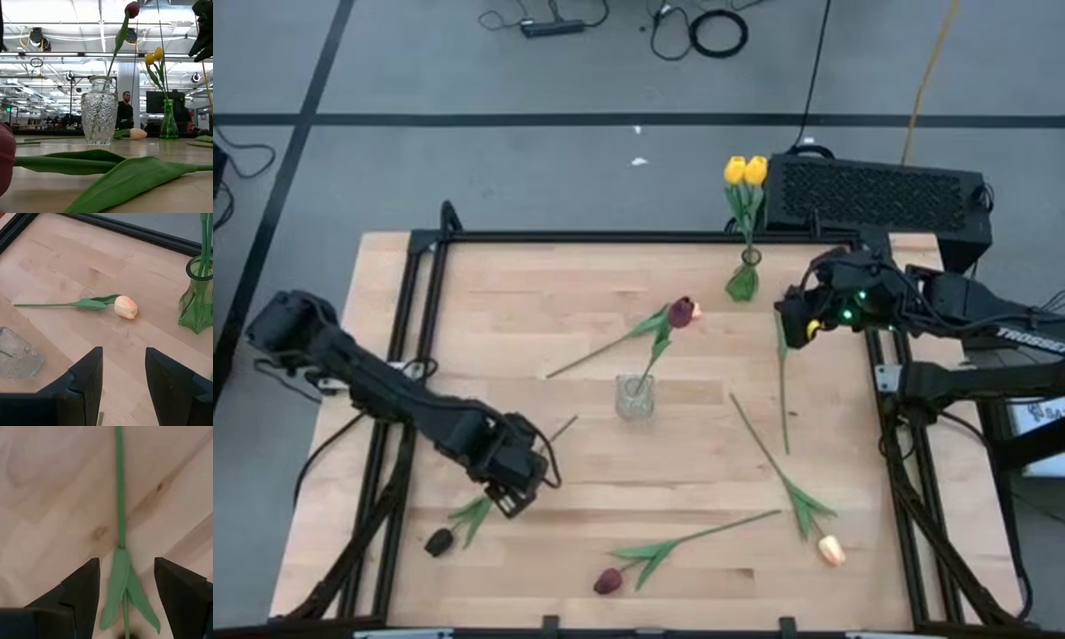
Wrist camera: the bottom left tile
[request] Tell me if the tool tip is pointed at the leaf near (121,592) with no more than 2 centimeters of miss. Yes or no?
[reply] No
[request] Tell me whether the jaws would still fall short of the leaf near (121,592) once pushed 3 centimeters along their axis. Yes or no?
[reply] Yes
